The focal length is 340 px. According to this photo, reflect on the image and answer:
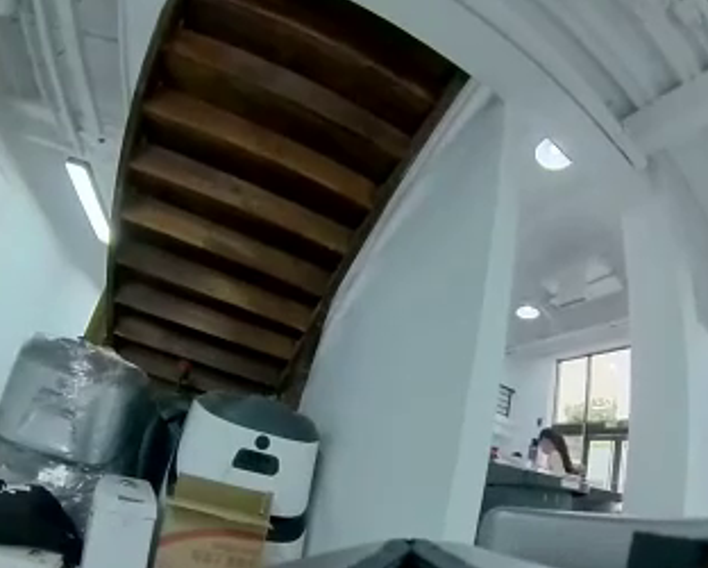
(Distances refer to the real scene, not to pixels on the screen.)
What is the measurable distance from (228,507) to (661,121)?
2228mm

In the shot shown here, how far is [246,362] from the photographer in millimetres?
2293

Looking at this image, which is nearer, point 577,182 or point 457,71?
point 457,71

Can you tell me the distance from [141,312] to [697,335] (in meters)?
2.956

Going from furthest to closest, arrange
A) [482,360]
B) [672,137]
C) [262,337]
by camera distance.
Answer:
[262,337]
[672,137]
[482,360]

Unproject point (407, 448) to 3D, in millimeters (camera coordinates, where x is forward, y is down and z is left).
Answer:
(851, 449, -140)

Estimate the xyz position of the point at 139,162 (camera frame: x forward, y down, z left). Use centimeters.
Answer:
(159.4, -62.4, 103.7)

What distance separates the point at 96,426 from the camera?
3.435 ft

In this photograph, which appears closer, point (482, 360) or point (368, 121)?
point (482, 360)

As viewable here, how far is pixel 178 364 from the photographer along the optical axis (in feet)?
7.082

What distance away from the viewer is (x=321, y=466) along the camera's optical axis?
144.4 centimetres

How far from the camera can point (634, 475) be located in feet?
2.809

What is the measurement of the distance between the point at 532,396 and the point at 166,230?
7213 mm

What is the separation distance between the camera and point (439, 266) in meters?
1.182

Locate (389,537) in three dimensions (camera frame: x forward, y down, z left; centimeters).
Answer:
(72.7, 65.4, -7.5)

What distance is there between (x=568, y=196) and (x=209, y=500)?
228.82 inches

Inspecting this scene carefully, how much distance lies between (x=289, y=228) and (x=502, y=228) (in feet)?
3.570

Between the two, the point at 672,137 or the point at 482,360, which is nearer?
the point at 482,360

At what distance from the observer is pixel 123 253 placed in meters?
1.839

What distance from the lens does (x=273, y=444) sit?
114.3cm

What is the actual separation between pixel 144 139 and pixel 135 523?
5.464 ft

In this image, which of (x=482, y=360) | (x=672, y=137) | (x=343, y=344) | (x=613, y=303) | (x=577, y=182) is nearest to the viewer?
(x=482, y=360)

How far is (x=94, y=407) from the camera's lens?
1.063 m
